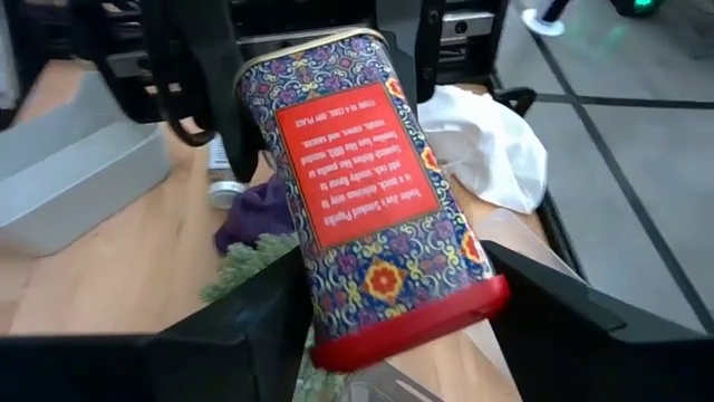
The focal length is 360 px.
Tell me how far into the scene point (126, 204) sits, measured from the camera. Give it in metres.
Approximately 0.431 m.
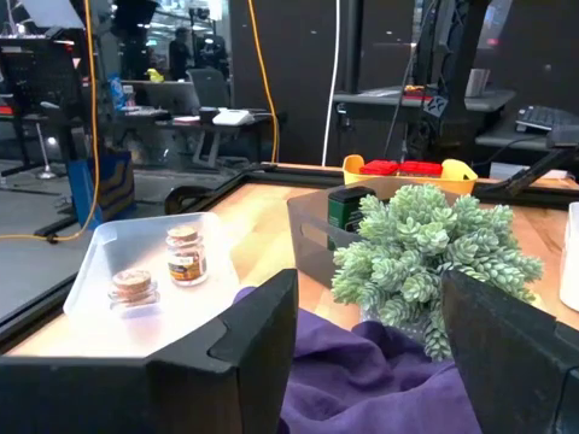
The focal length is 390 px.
Tell me how far into the scene point (507, 375) sits, measured from the camera. Give it in metres.
Approximately 0.067 m.
